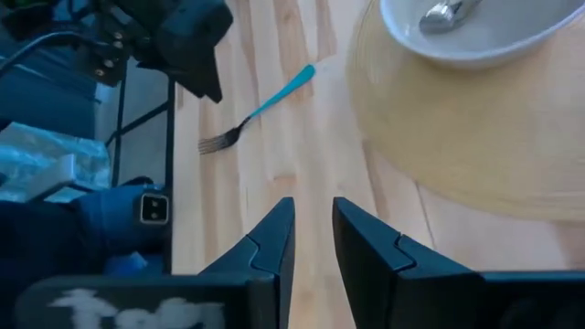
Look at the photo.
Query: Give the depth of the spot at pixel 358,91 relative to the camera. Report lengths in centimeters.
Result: Roughly 35.2 centimeters
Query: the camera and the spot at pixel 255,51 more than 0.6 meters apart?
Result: No
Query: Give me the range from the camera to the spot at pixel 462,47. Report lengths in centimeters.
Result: Roughly 30.0 centimeters
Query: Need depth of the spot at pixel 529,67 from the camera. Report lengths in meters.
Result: Roughly 0.265 meters
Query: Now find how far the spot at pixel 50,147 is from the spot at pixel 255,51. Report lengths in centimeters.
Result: Roughly 215.8 centimeters
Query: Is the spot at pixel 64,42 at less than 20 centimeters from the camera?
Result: No
